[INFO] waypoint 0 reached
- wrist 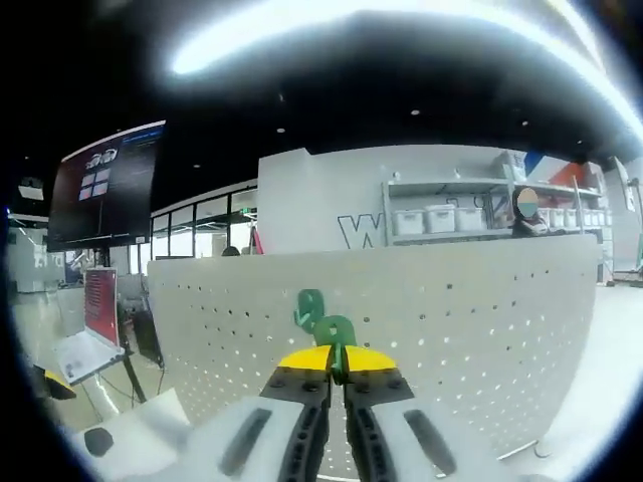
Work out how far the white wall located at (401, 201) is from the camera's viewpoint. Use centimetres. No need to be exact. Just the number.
251
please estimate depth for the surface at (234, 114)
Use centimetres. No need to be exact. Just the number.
187
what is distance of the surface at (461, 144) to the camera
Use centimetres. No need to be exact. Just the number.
250
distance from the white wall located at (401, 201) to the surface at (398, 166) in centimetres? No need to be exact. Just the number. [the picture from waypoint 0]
52
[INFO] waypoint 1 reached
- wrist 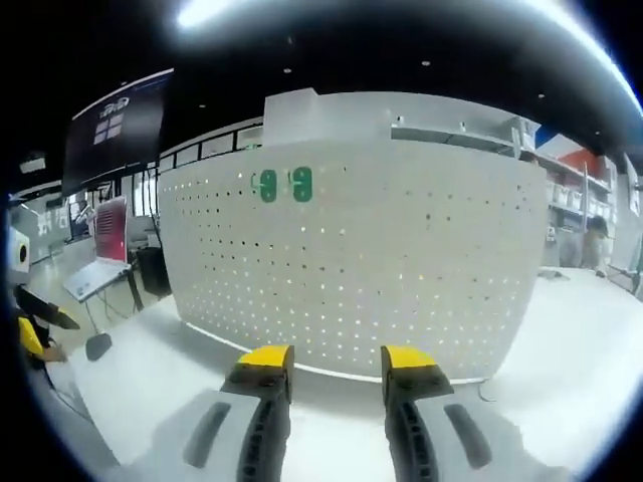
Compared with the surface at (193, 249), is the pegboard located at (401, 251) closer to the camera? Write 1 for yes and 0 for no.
1
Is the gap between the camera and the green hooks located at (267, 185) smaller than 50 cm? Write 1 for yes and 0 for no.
1
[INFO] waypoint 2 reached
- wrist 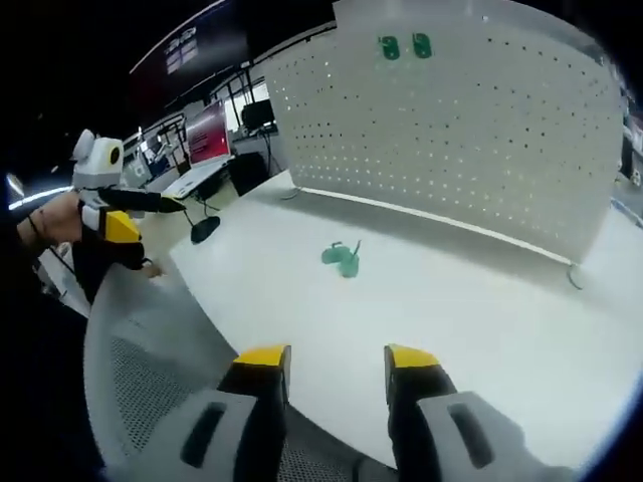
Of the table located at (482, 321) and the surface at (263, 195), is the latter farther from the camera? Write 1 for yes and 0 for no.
1
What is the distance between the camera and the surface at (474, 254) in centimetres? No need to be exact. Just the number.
29
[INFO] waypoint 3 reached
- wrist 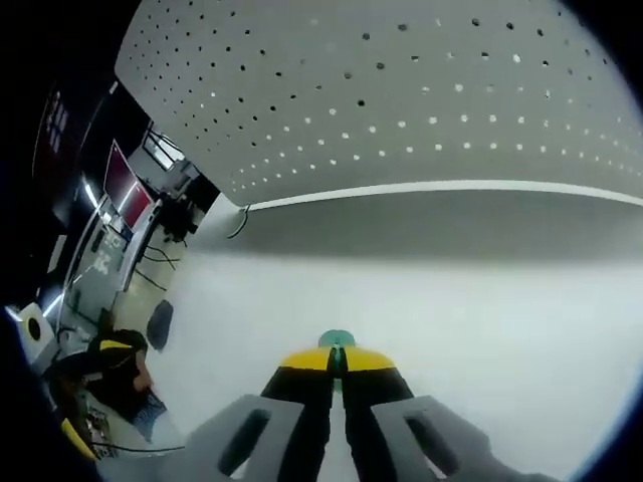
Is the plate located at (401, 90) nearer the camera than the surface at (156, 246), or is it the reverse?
plate located at (401, 90)
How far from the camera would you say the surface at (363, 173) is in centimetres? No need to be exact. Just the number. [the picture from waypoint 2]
41
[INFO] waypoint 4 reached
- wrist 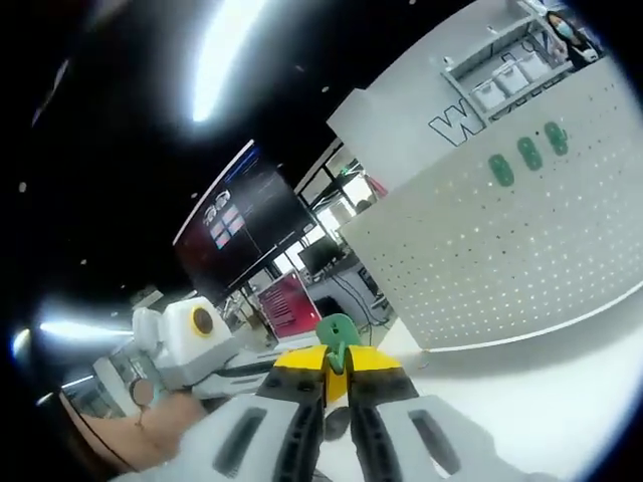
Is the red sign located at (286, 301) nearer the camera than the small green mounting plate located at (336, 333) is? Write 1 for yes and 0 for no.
0
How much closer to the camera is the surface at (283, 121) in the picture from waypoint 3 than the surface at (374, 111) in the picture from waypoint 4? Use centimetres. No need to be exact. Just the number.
223
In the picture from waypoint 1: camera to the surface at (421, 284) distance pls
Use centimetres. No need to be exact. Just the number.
25
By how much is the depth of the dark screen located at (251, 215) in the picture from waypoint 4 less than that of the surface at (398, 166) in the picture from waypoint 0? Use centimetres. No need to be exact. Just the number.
200
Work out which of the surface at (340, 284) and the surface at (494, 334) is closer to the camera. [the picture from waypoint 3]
surface at (494, 334)
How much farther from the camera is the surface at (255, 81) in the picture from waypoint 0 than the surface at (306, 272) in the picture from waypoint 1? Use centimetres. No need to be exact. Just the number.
119
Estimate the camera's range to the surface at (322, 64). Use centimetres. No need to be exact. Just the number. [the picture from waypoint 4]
168
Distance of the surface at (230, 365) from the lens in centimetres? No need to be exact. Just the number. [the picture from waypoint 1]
33
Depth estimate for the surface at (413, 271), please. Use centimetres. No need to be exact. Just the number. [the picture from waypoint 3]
16
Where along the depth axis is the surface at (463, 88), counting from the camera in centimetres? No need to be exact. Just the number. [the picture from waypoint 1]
178
